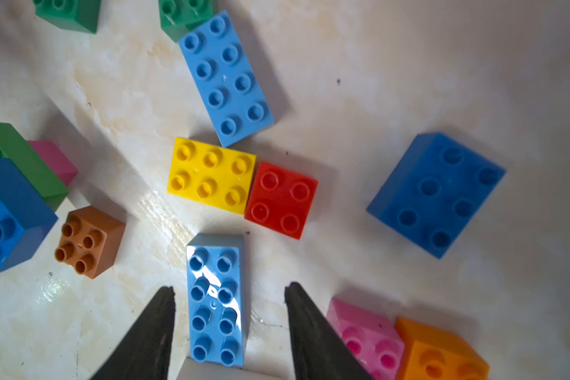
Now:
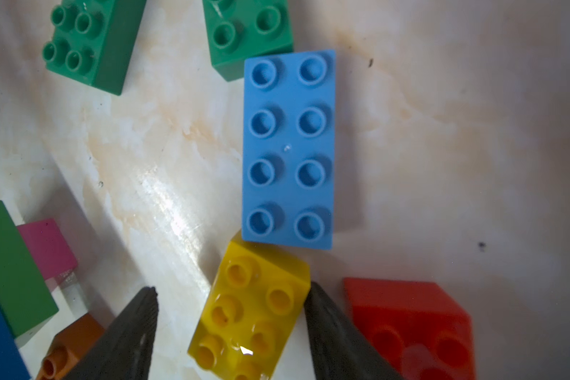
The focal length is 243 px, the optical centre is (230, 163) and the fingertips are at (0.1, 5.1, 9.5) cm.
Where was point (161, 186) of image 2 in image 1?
[136, 94]
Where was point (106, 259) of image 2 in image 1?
[100, 160]
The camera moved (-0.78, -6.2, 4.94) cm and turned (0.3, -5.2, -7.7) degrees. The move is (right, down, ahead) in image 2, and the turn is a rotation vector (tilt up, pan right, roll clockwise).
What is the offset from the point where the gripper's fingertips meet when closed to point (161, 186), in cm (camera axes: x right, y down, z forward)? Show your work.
Match in image 1: (136, 94)
Lens distortion: small
Corrected for the turn = (136, 94) rotated by (-0.3, 5.2, 7.7) degrees = (170, 87)
Disparity in y = 87 − 186 = -99 px
Pixels from centre = 87 − 163 = -76 px
Depth = (focal length × move down − pixels from centre × move ahead) / disparity = (243 × (-6.2) − (-76) × 4.94) / (-99) = (-1506.6 − (-375.44)) / (-99) = -1131.16 / (-99) = 11.4 cm
Right of the camera = (x − centre x) × depth / focal length = (161 − 230) × 11.4 / 243 = -3.2 cm
Down from the camera = (y − centre y) × depth / focal length = (186 − 163) × 11.4 / 243 = 1.1 cm
From the fingertips = (right, down, depth) − fingertips = (-3.2, 1.1, 11.4) − (0.1, 5.1, 9.5) = (-3.3, -4.0, 1.9) cm
Would the fingertips close on that exact spot? no
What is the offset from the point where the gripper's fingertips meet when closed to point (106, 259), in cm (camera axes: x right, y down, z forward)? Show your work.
Match in image 1: (100, 160)
Lens distortion: small
Corrected for the turn = (100, 160) rotated by (-0.3, 5.2, 7.7) degrees = (128, 146)
Disparity in y = 146 − 259 = -113 px
Pixels from centre = 146 − 163 = -17 px
Depth = (focal length × move down − pixels from centre × move ahead) / disparity = (243 × (-6.2) − (-17) × 4.94) / (-113) = (-1506.6 − (-83.98)) / (-113) = -1422.62 / (-113) = 12.6 cm
Right of the camera ≈ -6.4 cm
Down from the camera ≈ 4.7 cm
From the fingertips = (right, down, depth) − fingertips = (-6.4, 4.7, 12.6) − (0.1, 5.1, 9.5) = (-6.5, -0.4, 3.1) cm
Would the fingertips close on that exact spot? no
